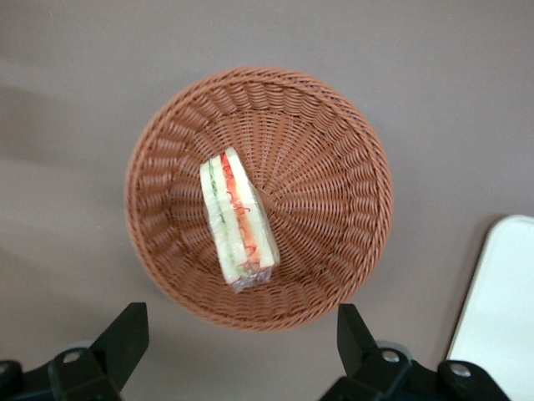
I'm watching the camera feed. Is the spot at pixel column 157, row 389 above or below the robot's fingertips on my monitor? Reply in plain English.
In the picture, the spot at pixel column 157, row 389 is below the robot's fingertips.
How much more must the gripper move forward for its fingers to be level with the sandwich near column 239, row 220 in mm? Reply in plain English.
The sandwich near column 239, row 220: 154 mm.
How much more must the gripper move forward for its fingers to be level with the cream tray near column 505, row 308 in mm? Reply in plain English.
The cream tray near column 505, row 308: 245 mm.
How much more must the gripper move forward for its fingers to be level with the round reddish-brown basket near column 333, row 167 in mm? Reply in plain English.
The round reddish-brown basket near column 333, row 167: 237 mm.
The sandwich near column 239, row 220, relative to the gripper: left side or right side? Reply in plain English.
Going by the photo, left.
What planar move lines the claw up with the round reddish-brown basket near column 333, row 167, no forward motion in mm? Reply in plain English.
90 mm right and 59 mm up, then it's aligned.
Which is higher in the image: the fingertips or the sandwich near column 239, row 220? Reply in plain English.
In the image, the sandwich near column 239, row 220 appears higher than the fingertips.
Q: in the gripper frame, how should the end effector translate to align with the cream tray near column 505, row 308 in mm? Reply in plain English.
327 mm right and 128 mm down should do it.
